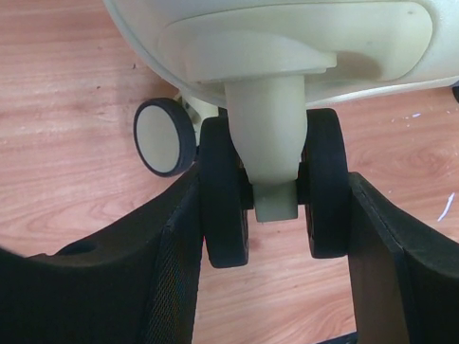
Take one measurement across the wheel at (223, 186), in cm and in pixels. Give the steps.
True span ≈ 4.9 cm
Endpoints: (221, 117), (226, 268)
Span in pixels = √((226 − 221)² + (268 − 117)²) = 151 px
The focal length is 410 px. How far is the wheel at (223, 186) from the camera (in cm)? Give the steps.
Distance from the camera = focal length × true span / span in pixels = 410 × 4.9 / 151 = 13.3 cm
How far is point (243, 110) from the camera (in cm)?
11.8
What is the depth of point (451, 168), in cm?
42.1
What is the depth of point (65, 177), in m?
0.306
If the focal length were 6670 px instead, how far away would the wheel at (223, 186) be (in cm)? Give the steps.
Distance from the camera = focal length × true span / span in pixels = 6670 × 4.9 / 151 = 216.4 cm
